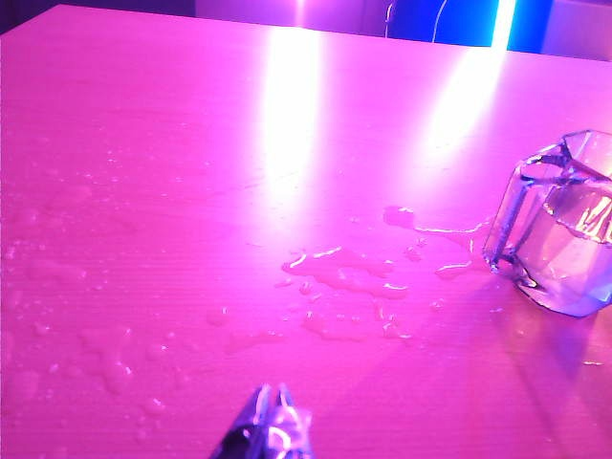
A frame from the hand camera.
Question: How much more must the gripper move forward for its fingers to be level with the mug?
Answer: about 17.2 centimeters

Question: Estimate how far the mug sits to the left or right of the gripper tips.
Answer: 15.5 centimeters right

